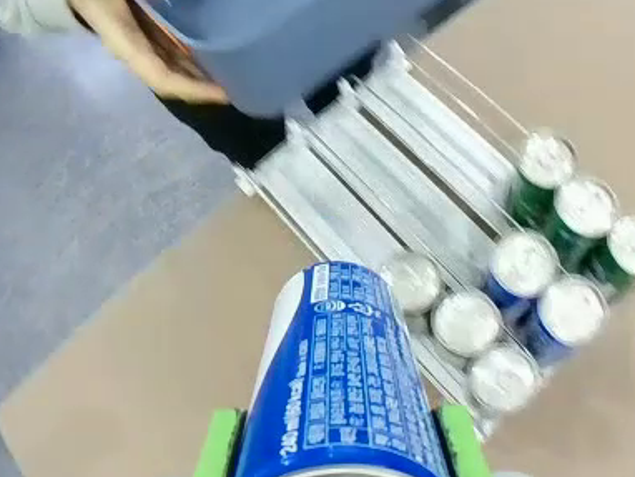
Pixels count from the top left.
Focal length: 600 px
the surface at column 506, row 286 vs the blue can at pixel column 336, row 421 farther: The surface at column 506, row 286
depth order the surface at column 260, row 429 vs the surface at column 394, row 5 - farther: The surface at column 394, row 5
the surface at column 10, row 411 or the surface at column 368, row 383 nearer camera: The surface at column 368, row 383
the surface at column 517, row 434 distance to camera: 20.7 inches
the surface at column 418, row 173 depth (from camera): 24.7 inches
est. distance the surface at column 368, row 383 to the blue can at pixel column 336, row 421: 0.7 inches
